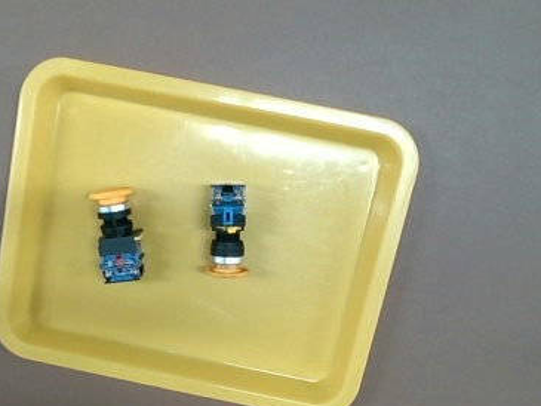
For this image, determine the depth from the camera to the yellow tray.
roughly 52.7 centimeters
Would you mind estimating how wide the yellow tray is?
roughly 33.0 centimeters
